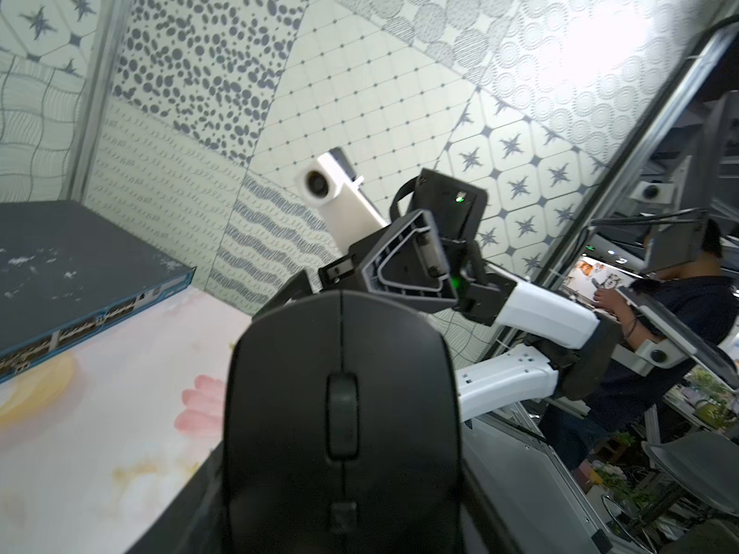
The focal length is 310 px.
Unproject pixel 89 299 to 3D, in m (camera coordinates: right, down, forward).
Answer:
(-0.403, 0.030, 0.413)

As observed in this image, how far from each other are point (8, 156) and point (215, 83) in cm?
38.7

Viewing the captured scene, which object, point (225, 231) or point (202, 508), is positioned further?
point (225, 231)

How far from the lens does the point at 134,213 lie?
68.4 cm

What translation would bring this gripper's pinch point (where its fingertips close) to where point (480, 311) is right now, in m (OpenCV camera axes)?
(0.121, -0.015, 0.240)

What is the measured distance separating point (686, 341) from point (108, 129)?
1.109 m

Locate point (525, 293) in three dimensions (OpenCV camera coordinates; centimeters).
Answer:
(18.1, 1.8, 38.3)

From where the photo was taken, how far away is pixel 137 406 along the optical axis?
374 millimetres

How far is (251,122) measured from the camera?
633 mm

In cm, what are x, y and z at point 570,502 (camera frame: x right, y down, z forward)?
(42.3, 45.0, 71.5)

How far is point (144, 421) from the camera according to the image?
36.3 centimetres

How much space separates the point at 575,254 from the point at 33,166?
1098 mm

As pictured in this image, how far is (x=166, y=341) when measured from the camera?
0.485 m

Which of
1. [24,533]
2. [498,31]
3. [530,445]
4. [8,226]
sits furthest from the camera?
[530,445]

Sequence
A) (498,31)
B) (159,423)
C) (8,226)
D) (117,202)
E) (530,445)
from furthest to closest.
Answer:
(530,445), (117,202), (498,31), (8,226), (159,423)

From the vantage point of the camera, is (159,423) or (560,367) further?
(560,367)

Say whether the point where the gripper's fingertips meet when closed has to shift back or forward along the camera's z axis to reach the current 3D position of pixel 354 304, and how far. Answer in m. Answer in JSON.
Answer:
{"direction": "back", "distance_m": 0.022}

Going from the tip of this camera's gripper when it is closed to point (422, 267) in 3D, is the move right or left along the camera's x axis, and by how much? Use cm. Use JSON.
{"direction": "right", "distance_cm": 4.3}

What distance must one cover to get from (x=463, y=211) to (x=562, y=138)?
20.01 inches

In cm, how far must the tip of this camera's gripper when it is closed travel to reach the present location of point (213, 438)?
38.9

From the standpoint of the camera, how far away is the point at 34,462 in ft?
0.896

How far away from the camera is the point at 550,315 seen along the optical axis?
0.417 m

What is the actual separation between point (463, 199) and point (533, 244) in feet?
1.650

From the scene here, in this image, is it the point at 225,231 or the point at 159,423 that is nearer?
the point at 159,423

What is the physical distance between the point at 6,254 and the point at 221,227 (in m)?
0.353

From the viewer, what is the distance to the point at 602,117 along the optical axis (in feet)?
2.140

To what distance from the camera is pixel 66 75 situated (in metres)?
0.537
